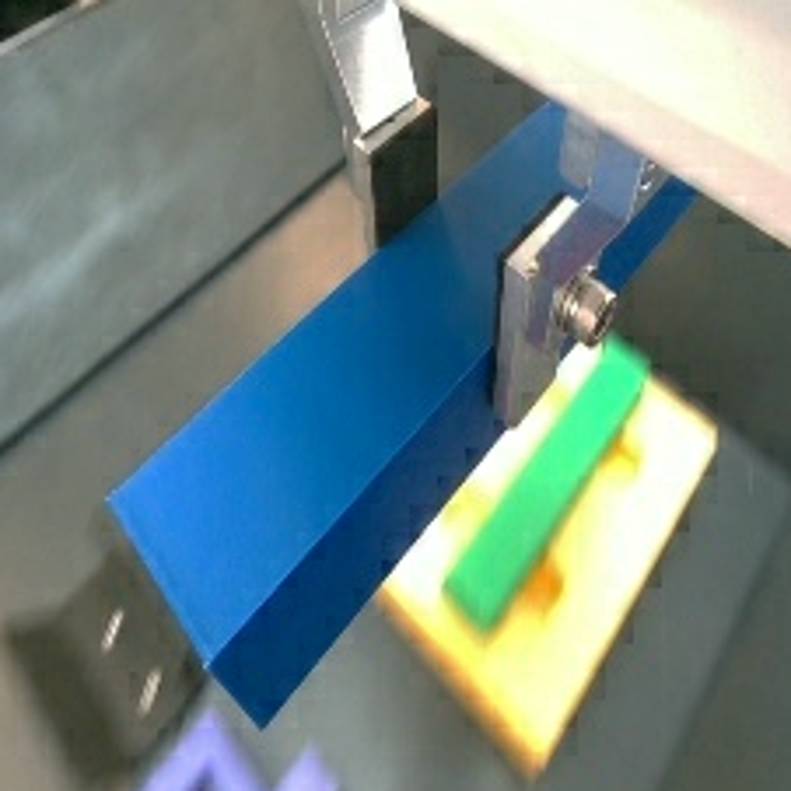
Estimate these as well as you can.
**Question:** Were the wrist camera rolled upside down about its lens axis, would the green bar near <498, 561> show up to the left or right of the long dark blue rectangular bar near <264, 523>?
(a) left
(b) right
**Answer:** (a)

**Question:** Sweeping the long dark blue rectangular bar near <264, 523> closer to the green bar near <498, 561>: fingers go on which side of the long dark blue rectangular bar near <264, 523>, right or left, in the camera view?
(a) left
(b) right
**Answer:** (a)

